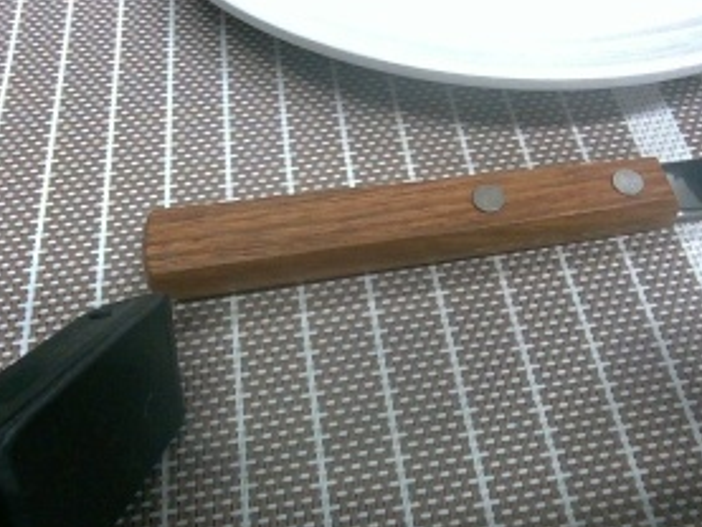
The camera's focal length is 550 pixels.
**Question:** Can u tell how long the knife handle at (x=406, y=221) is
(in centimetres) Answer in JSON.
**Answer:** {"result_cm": 9.8}

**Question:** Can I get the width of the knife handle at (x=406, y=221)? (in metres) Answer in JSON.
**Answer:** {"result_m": 0.015}

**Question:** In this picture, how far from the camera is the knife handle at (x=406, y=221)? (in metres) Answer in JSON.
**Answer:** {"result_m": 0.100}

